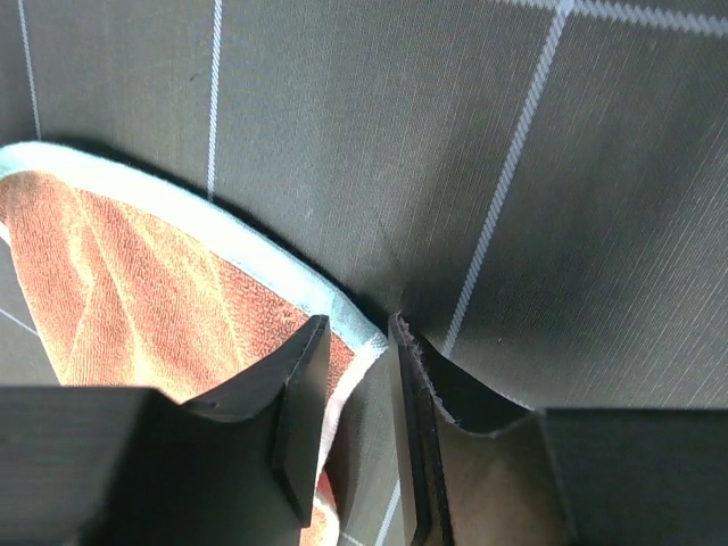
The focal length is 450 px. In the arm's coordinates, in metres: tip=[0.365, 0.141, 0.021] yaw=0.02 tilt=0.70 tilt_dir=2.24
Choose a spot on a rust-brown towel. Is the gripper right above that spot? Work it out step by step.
Rust-brown towel: pixel (150, 289)
Going straight down, the gripper lands at: (364, 320)
Error right in the picture: about -0.100 m
Error up in the picture: about -0.005 m (measured in the arm's xy plane; from this camera angle, the point appears above the landing spot)
Picture right, in the arm's axes = (cos(yaw), sin(yaw)) = (cos(0.02), sin(0.02)) = (1.000, 0.020)
Picture up, in the arm's axes = (-sin(yaw), cos(yaw)) = (-0.020, 1.000)
Move = error right * picture right + error up * picture up = -0.100 * (1.000, 0.020) + (-0.005) * (-0.020, 1.000) = (-0.100, -0.007) m
Goal = tip + move = (0.365, 0.141) + (-0.100, -0.007) = (0.265, 0.134) m
Distance to move = sqrt((-0.100)^2 + (-0.007)^2) = 0.100 m
Lined up (within 0.02 m)? 0.100 >= 0.02, so no
